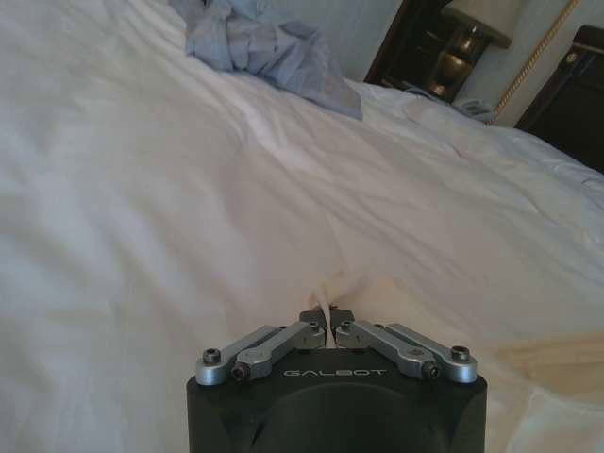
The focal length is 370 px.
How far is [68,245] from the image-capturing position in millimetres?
207

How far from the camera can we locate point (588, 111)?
1.695 m

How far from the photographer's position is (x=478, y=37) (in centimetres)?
211.2

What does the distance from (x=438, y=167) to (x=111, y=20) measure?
64.6 centimetres

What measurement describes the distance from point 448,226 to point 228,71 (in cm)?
45.9

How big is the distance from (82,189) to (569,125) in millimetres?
2129

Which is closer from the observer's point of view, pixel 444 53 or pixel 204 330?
pixel 204 330

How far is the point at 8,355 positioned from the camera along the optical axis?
6.00 inches

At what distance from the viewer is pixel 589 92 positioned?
1703 millimetres

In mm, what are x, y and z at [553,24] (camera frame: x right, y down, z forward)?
(1312, -1093, 1943)

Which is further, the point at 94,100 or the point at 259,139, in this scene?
the point at 259,139

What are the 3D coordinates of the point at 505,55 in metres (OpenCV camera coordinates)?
(1.181, -1.036, 2.166)

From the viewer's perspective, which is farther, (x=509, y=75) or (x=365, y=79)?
(x=365, y=79)

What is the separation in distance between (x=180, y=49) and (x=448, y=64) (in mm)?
1973

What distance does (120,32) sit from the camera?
0.584 metres

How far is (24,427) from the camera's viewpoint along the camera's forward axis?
0.442 feet

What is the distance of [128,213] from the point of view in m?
0.241
